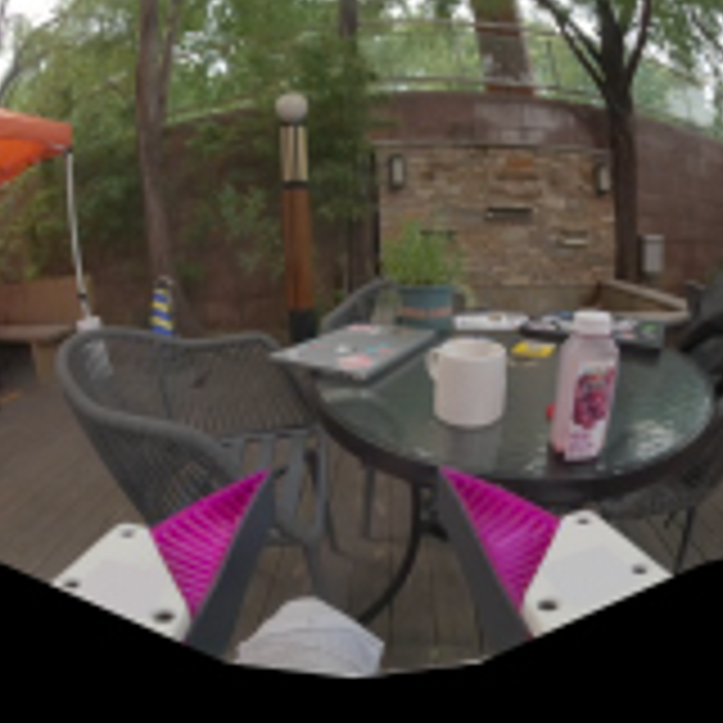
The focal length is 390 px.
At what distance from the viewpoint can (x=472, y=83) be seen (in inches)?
110.81

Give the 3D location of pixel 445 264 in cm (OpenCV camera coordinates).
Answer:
(20.4, -23.3, 92.5)

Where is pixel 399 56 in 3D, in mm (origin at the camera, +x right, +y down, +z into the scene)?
(366, -2726, 2766)

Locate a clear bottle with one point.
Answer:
[585, 390]

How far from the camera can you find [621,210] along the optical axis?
2.966 m

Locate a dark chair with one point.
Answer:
(173, 413)

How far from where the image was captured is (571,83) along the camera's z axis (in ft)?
8.822

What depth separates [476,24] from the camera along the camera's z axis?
2575mm

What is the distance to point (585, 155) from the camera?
9.608 feet

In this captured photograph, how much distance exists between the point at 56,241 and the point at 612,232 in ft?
18.065

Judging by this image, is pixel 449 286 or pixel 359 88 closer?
pixel 449 286

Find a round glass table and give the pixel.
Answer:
(526, 436)

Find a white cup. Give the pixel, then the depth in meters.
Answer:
[472, 381], 0.470 meters

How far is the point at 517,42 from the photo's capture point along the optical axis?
2.608m

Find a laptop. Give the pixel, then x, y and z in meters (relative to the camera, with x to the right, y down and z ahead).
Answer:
(354, 350), at (-0.013, -0.022, 0.777)

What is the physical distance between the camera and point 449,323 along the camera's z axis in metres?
0.969

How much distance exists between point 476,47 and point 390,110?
1117 mm

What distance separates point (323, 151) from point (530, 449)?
308.6cm

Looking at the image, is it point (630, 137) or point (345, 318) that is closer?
point (345, 318)

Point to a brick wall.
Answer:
[503,201]

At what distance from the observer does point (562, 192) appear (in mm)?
3073

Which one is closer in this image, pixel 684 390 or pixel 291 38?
pixel 684 390

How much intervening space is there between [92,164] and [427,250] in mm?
3545
